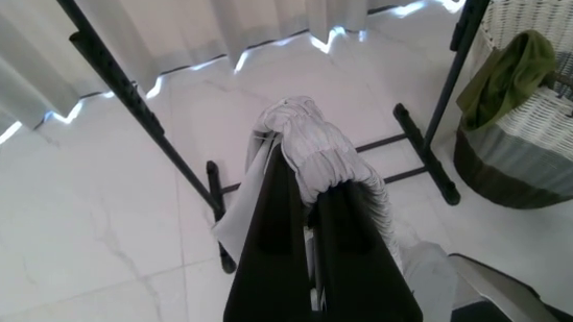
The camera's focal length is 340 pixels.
- Which has the larger distance to the camera, the spot at pixel (419, 199) or the spot at pixel (134, 30)? Reply in plain English.
- The spot at pixel (134, 30) is further.
- Looking at this photo, what's the depth of the spot at pixel (78, 187)? Answer in centimetres. No need to be exact. Reply in plain English.
- The camera is 128cm from the spot at pixel (78, 187).
- Depth-wise, how much farther is the spot at pixel (319, 90) than the spot at pixel (74, 264)? Answer in centimetres. No need to be exact. Reply in plain English.
- It's 25cm deeper.
- distance from camera to the spot at pixel (223, 105)? Answer in centimetres. No need to be exact. Reply in plain English.
- Roughly 139cm.
